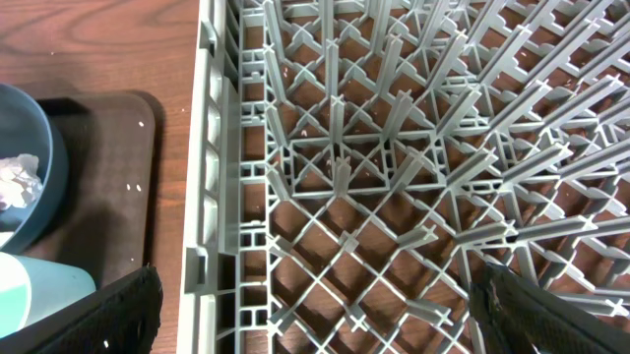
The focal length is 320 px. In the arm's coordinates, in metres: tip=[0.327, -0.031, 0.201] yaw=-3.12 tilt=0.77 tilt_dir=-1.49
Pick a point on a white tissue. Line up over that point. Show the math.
White tissue: pixel (21, 183)
Spot straight below the gripper: (324, 290)
Gap right in the image ≈ -0.298 m
Gap up in the image ≈ 0.095 m
Image right, in the arm's axes = (cos(yaw), sin(yaw)) = (cos(-3.12), sin(-3.12)) = (-1.000, -0.022)
Image up, in the arm's axes = (-sin(yaw), cos(yaw)) = (0.022, -1.000)
Move = gap right × image right + gap up × image up = -0.298 × (-1.000, -0.022) + 0.095 × (0.022, -1.000) = (0.300, -0.088) m
New position = tip + move = (0.327, -0.031) + (0.300, -0.088) = (0.627, -0.119) m
Distance to move = √(0.300² + (-0.088)²) = 0.313 m
Lined up already (within 0.02 m)? 0.313 ≥ 0.02, so no
